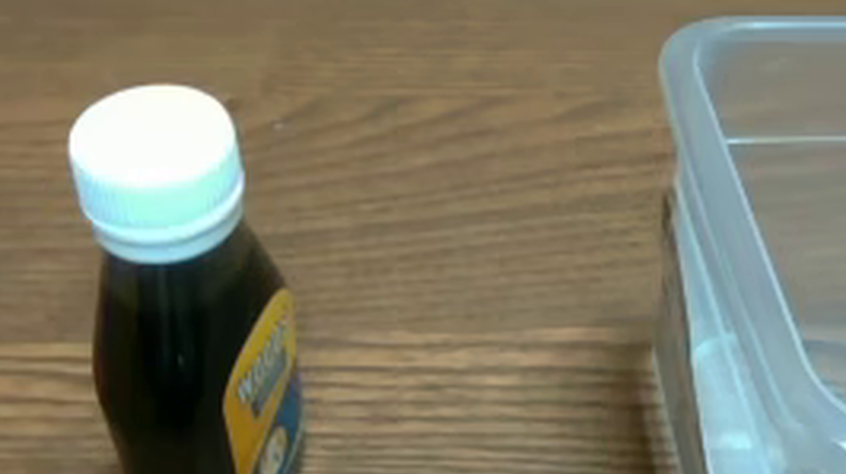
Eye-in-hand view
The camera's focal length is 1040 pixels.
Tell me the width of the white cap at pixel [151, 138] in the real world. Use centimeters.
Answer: approximately 2.8 cm
